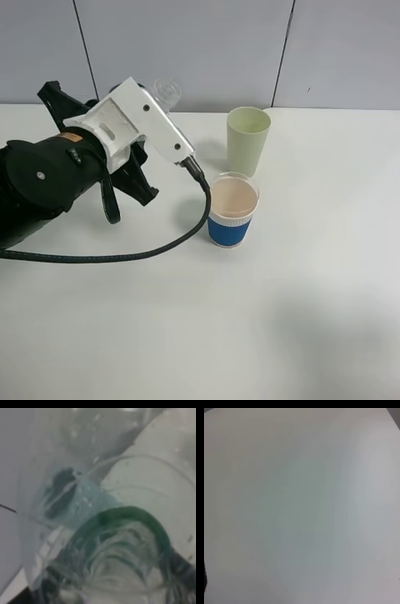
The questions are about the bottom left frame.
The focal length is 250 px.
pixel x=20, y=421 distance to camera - 30.9 centimetres.
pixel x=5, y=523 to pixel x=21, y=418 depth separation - 5.5 centimetres.
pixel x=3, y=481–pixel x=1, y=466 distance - 2.0 centimetres.
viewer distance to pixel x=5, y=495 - 35.0 centimetres.
